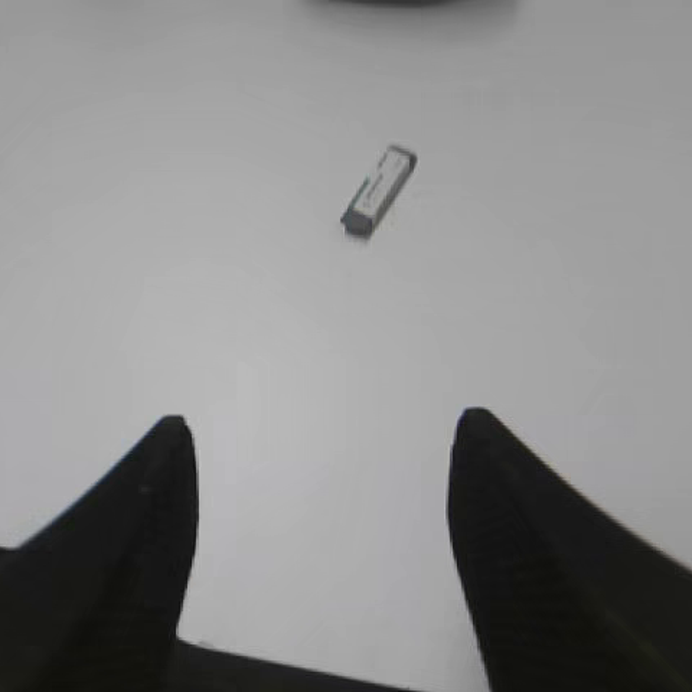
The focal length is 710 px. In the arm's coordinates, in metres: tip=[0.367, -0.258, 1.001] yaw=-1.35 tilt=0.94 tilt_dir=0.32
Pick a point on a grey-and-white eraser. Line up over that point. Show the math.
Grey-and-white eraser: pixel (384, 180)
Where the gripper would land: (382, 615)
Offset right in the image ~ 0.013 m
Offset up in the image ~ 0.223 m
Image right, in the arm's axes = (cos(yaw), sin(yaw)) = (cos(-1.35), sin(-1.35)) = (0.219, -0.976)
Image up, in the arm's axes = (-sin(yaw), cos(yaw)) = (0.976, 0.219)
Move = offset right * image right + offset up * image up = 0.013 * (0.219, -0.976) + 0.223 * (0.976, 0.219) = (0.220, 0.036) m
Goal = tip + move = (0.367, -0.258) + (0.220, 0.036) = (0.587, -0.222) m
Length of the move = sqrt(0.220**2 + 0.036**2) = 0.223 m
Already lined up (within 0.02 m)? 0.223 >= 0.02, so no
